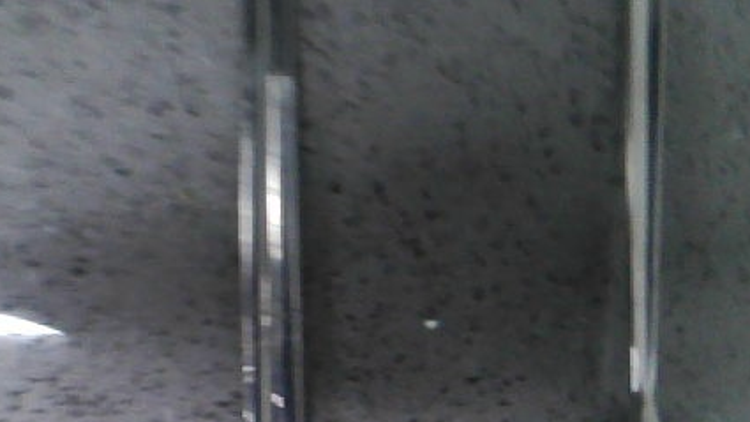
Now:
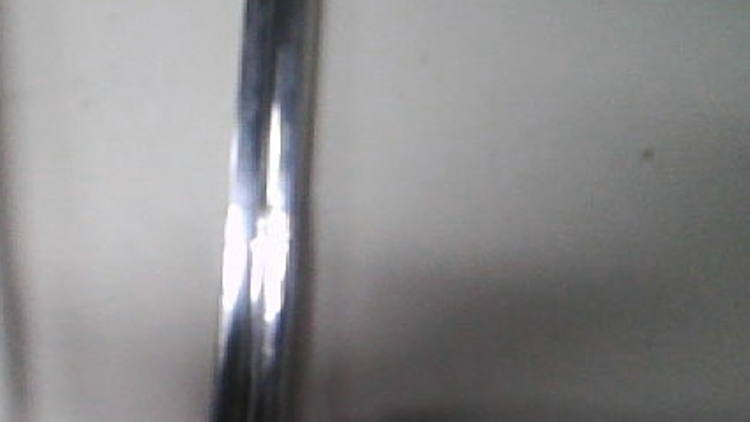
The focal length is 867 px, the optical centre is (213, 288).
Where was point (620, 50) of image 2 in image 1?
out of view
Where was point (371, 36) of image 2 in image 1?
out of view
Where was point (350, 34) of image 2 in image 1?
out of view
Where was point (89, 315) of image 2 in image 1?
out of view
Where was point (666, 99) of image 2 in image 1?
out of view
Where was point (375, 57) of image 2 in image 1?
out of view
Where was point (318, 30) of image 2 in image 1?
out of view
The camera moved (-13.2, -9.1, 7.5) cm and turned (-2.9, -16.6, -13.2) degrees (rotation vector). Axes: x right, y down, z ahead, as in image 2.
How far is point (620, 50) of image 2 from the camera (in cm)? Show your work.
Match in image 1: out of view, so can't triangulate
Depth by eye ≈ 10.6 cm
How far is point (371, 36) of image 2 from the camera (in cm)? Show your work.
Match in image 1: out of view, so can't triangulate
Depth by eye ≈ 11.4 cm
